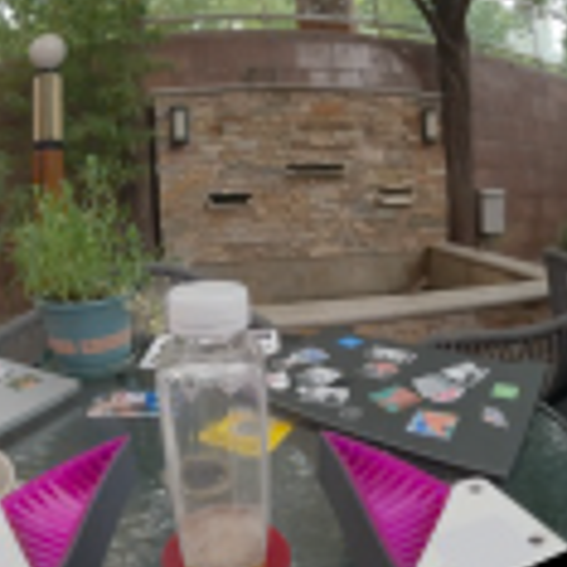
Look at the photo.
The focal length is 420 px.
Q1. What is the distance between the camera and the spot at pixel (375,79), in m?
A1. 3.280

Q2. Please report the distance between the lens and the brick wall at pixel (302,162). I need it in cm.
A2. 328.8

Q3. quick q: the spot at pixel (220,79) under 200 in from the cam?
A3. Yes.

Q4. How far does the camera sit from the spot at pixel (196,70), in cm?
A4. 294.4

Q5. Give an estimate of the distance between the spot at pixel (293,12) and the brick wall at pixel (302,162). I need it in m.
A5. 1.293

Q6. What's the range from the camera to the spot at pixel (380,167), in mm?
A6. 3443

